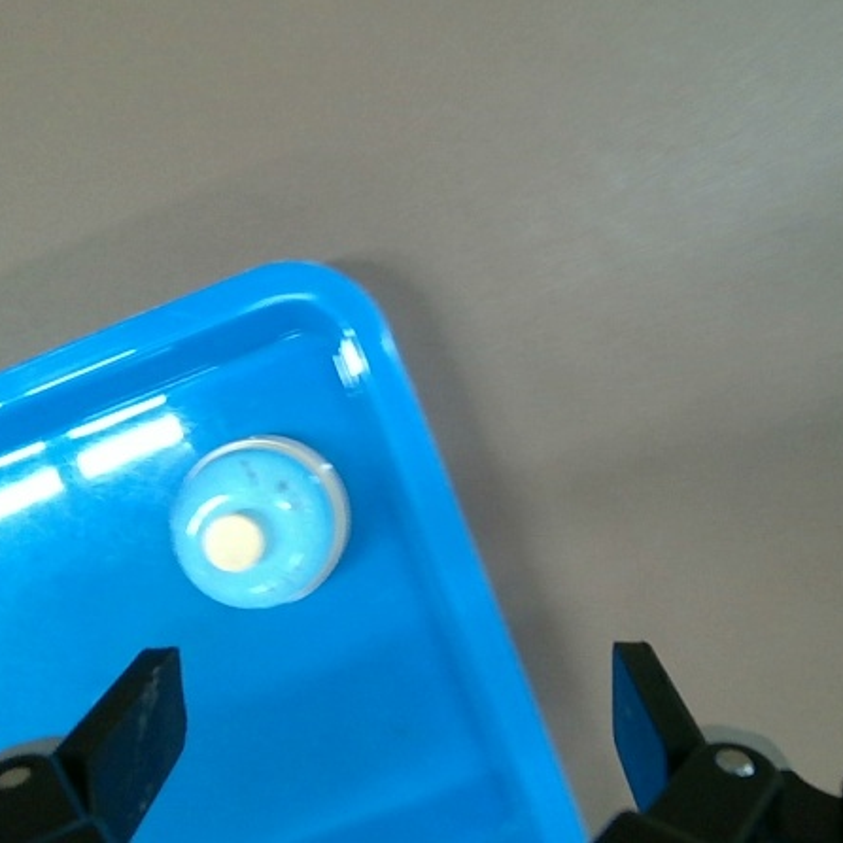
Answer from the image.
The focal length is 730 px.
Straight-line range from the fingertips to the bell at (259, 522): 106mm.
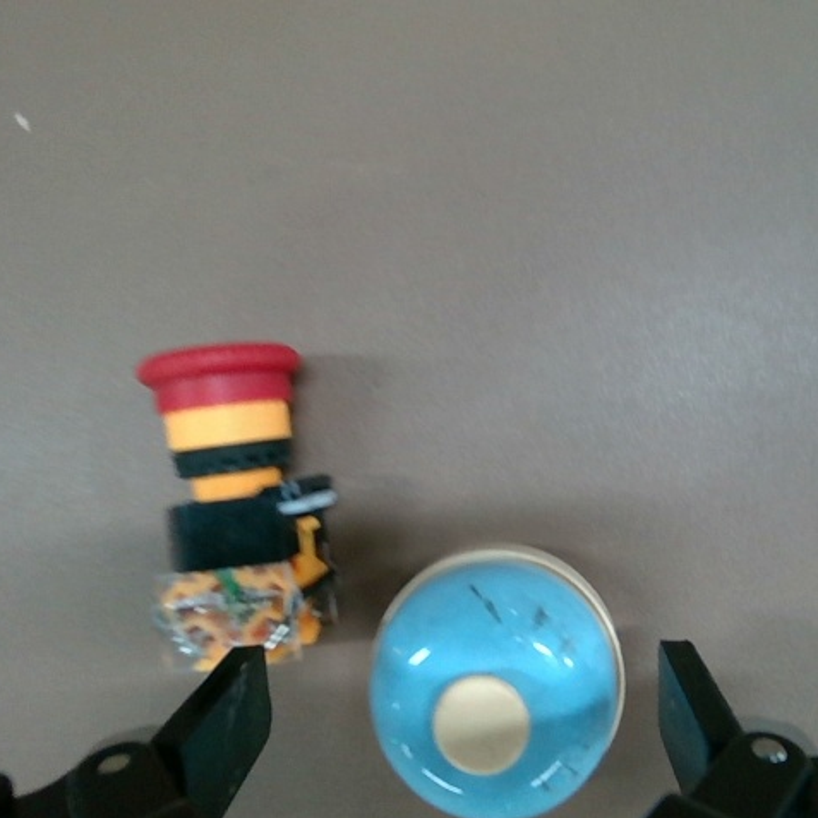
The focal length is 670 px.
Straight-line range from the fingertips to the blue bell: 22mm.
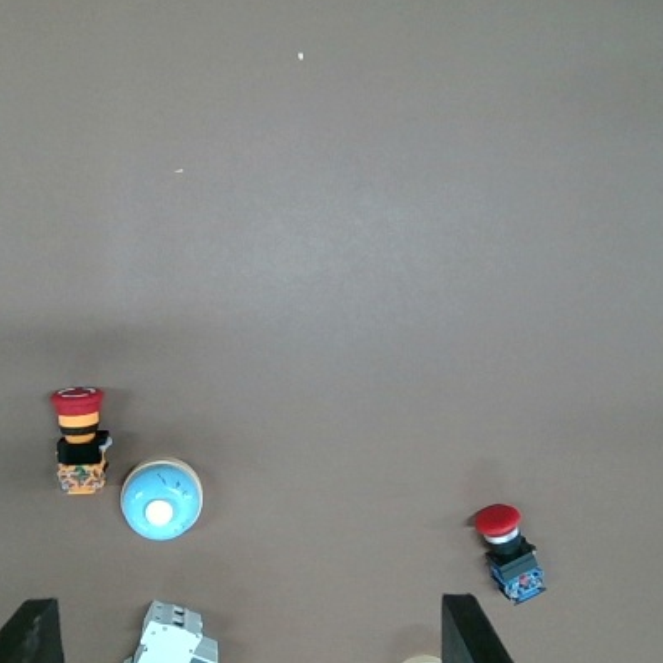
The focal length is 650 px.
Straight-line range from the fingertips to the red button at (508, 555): 440mm.
